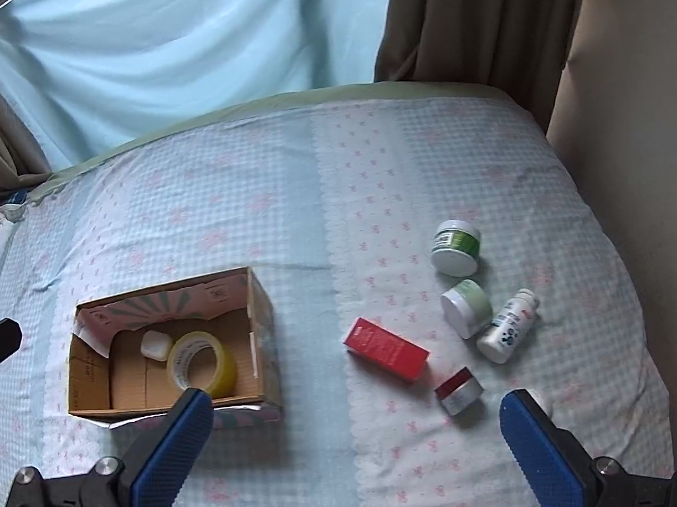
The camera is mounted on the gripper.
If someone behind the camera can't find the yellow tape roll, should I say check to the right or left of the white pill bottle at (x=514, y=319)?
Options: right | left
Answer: left
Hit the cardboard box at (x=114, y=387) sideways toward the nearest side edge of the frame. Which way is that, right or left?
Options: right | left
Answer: left
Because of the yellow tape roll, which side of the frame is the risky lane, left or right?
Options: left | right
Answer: left
